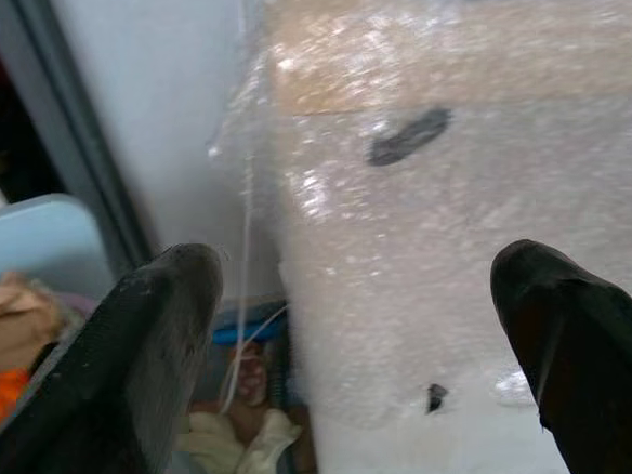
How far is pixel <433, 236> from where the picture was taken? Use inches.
11.9 in.
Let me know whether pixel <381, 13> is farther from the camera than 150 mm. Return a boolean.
True
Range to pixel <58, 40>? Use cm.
69.4 cm.
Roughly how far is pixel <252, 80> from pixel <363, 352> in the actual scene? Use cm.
22.5 cm.
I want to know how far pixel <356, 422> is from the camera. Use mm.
408 mm.
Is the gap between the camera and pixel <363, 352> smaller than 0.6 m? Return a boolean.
True
